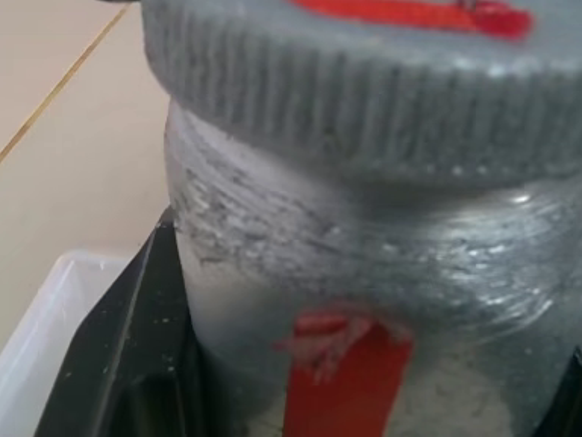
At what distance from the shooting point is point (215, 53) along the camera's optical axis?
0.053 meters

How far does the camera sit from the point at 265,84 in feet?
0.170

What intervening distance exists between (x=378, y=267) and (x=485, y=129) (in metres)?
0.015

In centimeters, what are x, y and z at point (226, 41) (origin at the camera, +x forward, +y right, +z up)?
(5.2, -0.6, 1.6)

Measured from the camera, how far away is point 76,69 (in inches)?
17.76

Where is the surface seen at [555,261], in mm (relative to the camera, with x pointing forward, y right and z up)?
(55, 24, -4)

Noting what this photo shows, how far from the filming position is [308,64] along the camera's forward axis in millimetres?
50

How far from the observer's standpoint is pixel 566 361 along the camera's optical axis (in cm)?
6.3

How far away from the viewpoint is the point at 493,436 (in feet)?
0.209

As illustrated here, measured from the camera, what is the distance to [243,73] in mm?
52

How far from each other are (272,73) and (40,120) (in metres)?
0.386

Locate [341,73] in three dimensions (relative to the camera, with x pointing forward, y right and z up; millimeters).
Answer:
(50, 4, 12)

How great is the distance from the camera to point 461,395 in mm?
59

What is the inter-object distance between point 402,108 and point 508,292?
1.9 centimetres

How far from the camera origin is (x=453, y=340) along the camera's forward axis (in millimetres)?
55

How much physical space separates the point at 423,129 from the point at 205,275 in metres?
0.025

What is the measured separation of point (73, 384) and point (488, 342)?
0.131 feet
